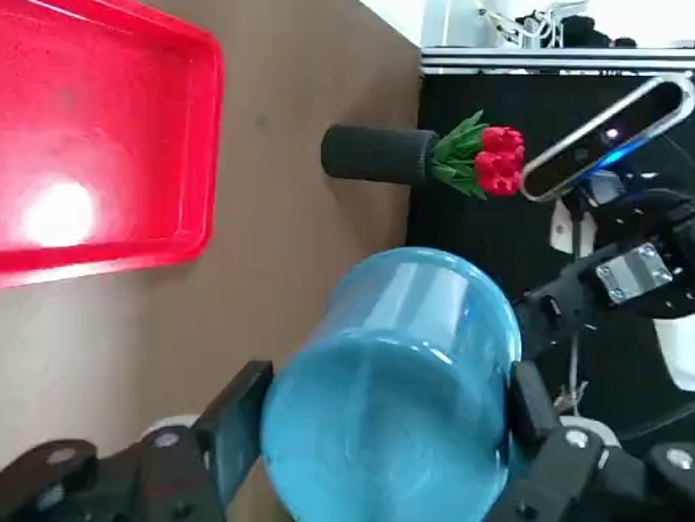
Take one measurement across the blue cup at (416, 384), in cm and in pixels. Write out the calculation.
Actual size ≈ 5.9 cm
Endpoints: (273, 384), (504, 384)
Apparent size = 504 - 273 = 231 px
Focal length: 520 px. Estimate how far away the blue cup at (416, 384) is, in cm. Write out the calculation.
Distance = focal length × actual size / apparent size = 520 × 5.9 / 231 = 13.3 cm
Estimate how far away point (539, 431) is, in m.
0.109
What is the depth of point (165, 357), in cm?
62.1
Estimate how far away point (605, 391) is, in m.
1.142
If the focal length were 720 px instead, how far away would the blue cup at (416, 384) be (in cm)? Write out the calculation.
Distance = focal length × actual size / apparent size = 720 × 5.9 / 231 = 18.4 cm
